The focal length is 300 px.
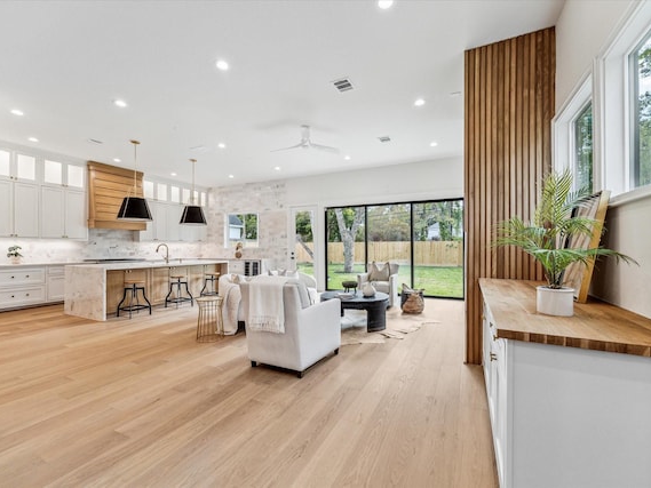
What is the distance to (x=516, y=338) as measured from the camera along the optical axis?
1.18m

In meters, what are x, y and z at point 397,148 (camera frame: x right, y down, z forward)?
(1.43, -1.91, 6.04)

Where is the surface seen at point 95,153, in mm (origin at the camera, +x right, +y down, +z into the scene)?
(-4765, -1875, 6296)

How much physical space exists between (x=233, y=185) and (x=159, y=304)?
445cm

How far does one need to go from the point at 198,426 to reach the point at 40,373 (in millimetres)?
2109

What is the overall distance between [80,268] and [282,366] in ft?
14.8

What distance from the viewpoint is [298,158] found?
21.6 feet

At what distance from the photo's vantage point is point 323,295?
4.71 metres

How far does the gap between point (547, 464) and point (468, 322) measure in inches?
79.6

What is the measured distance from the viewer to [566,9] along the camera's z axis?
96.3 inches

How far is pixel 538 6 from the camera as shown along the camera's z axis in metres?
2.52

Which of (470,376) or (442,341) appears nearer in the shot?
(470,376)

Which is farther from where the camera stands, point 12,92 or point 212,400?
point 12,92

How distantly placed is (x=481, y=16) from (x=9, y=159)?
795 centimetres

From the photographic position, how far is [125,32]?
2740mm

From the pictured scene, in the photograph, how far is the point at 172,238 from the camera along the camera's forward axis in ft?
28.5

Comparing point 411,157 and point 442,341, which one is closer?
point 442,341

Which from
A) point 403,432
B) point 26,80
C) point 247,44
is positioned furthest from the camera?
point 26,80

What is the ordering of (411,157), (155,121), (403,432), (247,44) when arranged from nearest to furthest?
(403,432), (247,44), (155,121), (411,157)

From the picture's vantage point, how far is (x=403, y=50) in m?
3.06

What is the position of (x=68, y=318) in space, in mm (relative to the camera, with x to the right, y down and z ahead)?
(-4419, 1275, 5215)

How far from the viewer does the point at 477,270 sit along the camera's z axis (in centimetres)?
304

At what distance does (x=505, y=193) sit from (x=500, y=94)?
3.22 feet
